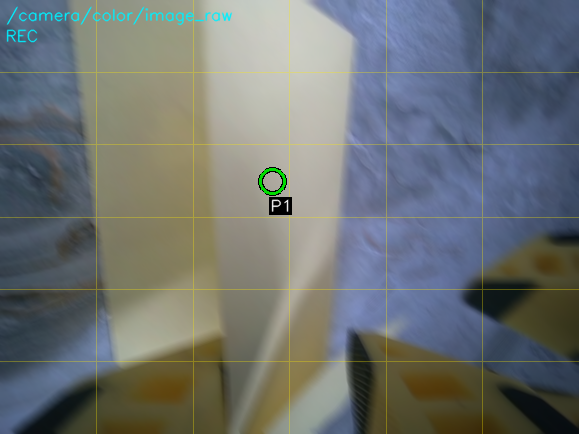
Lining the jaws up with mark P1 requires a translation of 0.009 m to the left and 0.031 m up.
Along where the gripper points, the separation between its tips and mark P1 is 0.046 m.
